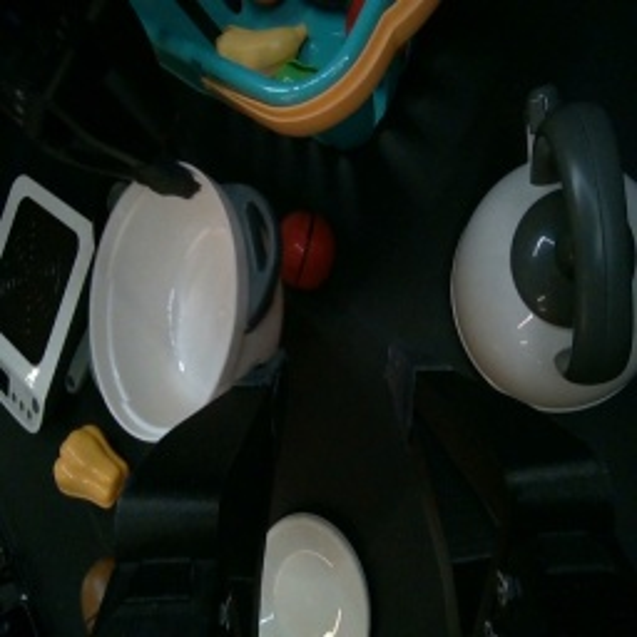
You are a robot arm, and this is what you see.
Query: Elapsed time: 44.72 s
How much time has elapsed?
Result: The elapsed time is 44.72 seconds.
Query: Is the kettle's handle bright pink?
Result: No, it's dark grey.
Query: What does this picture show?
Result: It shows a robot gripper over a dark surface with toy cookware, a basket and pieces of play food.
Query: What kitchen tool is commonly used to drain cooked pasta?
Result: A colander.
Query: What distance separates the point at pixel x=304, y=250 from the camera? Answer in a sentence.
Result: The point at pixel x=304, y=250 has a depth from the camera of 282 mm.
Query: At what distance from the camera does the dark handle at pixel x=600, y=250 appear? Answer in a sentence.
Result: Measured from the camera, the dark handle at pixel x=600, y=250 is 157 mm away.
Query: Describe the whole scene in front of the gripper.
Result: Several toy kitchen items sit on a dark surface, including a white pot, a white and grey kettle, and a small white dish. A teal basket with an orange rim holds some toy food at the top, and a few more colourful pieces lie around the pot. The black gripper jaws reach in from the bottom.
